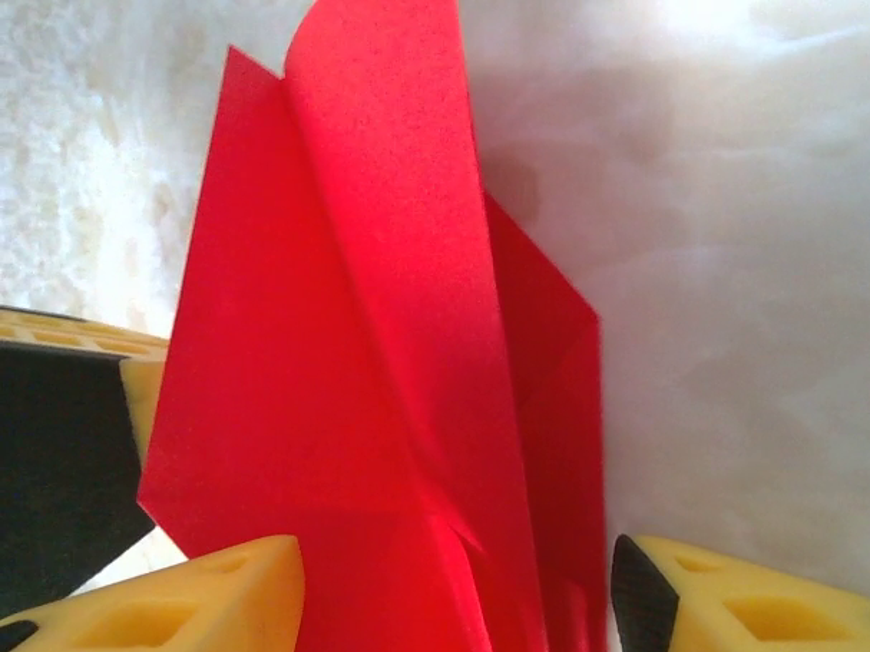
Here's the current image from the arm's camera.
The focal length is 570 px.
1. Is the bright red creased paper plane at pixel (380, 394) left or right of the gripper, and by how much, in cm?
left 1.6 centimeters
2. In the gripper's frame of reference, is the bright red creased paper plane up or down from the jaws' axis, and how much, in cm?
up 1.4 centimeters
3. What is the forward (approach-axis) distance from the jaw tips to the bright red creased paper plane?
(A) 5.3 centimeters (B) 3.1 centimeters
(B) 3.1 centimeters
